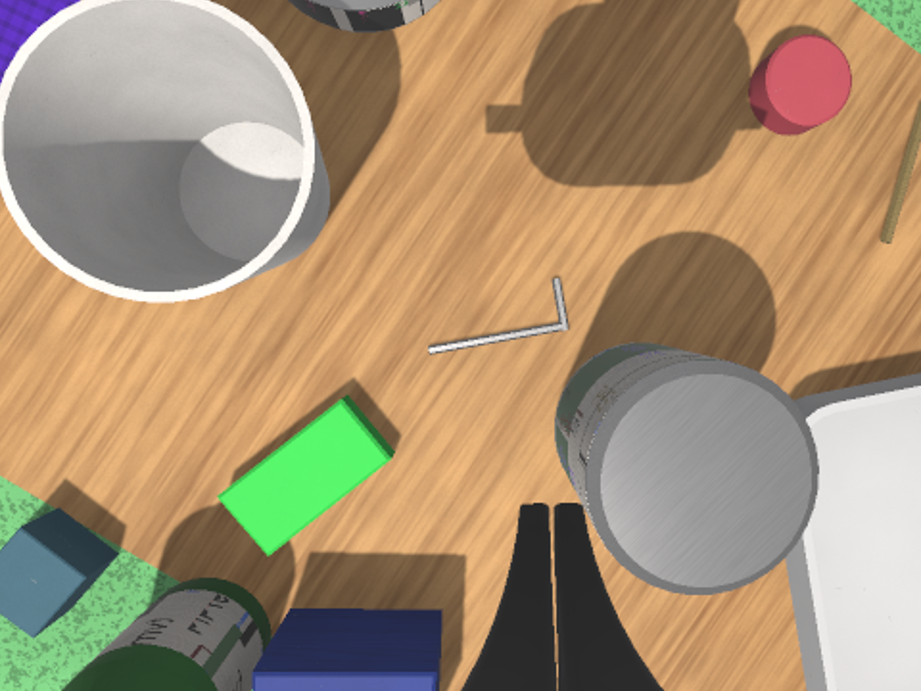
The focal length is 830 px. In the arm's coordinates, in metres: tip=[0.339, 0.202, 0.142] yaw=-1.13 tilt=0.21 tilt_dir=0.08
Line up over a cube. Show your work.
Cube: pixel (43, 571)
Going straight down, the gripper lands at: (507, 394)
Offset right in the picture ≈ -0.175 m
Offset up in the picture ≈ -0.062 m
Picture right, in the arm's axes = (cos(yaw), sin(yaw)) = (cos(-1.13), sin(-1.13)) = (0.427, -0.904)
Picture up, in the arm's axes = (-sin(yaw), cos(yaw)) = (0.904, 0.427)
Move = offset right × picture right + offset up × picture up = -0.175 × (0.427, -0.904) + (-0.062) × (0.904, 0.427) = (-0.131, 0.132) m
Target = tip + move = (0.339, 0.202) + (-0.131, 0.132) = (0.208, 0.334) m
Distance to move = √((-0.131)² + 0.132²) = 0.186 m
Lined up before the move (within 0.02 m)? 0.186 ≥ 0.02, so no
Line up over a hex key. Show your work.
Hex key: pixel (513, 333)
Going straight down, the gripper lands at: (507, 394)
Offset right in the picture ≈ 0.003 m
Offset up in the picture ≈ 0.026 m
Picture right, in the arm's axes = (cos(yaw), sin(yaw)) = (cos(-1.13), sin(-1.13)) = (0.427, -0.904)
Picture up, in the arm's axes = (-sin(yaw), cos(yaw)) = (0.904, 0.427)
Move = offset right × picture right + offset up × picture up = 0.003 × (0.427, -0.904) + 0.026 × (0.904, 0.427) = (0.025, 0.008) m
Target = tip + move = (0.339, 0.202) + (0.025, 0.008) = (0.364, 0.210) m
Distance to move = √(0.025² + 0.008²) = 0.026 m
Lined up before the move (within 0.02 m)? 0.026 ≥ 0.02, so no
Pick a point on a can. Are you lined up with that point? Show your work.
Can: pixel (687, 465)
Going straight down, the gripper lands at: (507, 394)
Offset right in the picture ≈ 0.051 m
Offset up in the picture ≈ -0.010 m
Picture right, in the arm's axes = (cos(yaw), sin(yaw)) = (cos(-1.13), sin(-1.13)) = (0.427, -0.904)
Picture up, in the arm's axes = (-sin(yaw), cos(yaw)) = (0.904, 0.427)
Move = offset right × picture right + offset up × picture up = 0.051 × (0.427, -0.904) + (-0.010) × (0.904, 0.427) = (0.013, -0.050) m
Target = tip + move = (0.339, 0.202) + (0.013, -0.050) = (0.352, 0.152) m
Distance to move = √(0.013² + (-0.050)²) = 0.052 m
Lined up (within 0.02 m)? 0.052 ≥ 0.02, so no
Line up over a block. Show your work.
Block: pixel (307, 475)
Going straight down, the gripper lands at: (507, 394)
Offset right in the picture ≈ -0.080 m
Offset up in the picture ≈ -0.030 m
Picture right, in the arm's axes = (cos(yaw), sin(yaw)) = (cos(-1.13), sin(-1.13)) = (0.427, -0.904)
Picture up, in the arm's axes = (-sin(yaw), cos(yaw)) = (0.904, 0.427)
Move = offset right × picture right + offset up × picture up = -0.080 × (0.427, -0.904) + (-0.030) × (0.904, 0.427) = (-0.061, 0.060) m
Target = tip + move = (0.339, 0.202) + (-0.061, 0.060) = (0.278, 0.262) m
Distance to move = √((-0.061)² + 0.060²) = 0.086 m
Lined up before the move (within 0.02 m)? 0.086 ≥ 0.02, so no
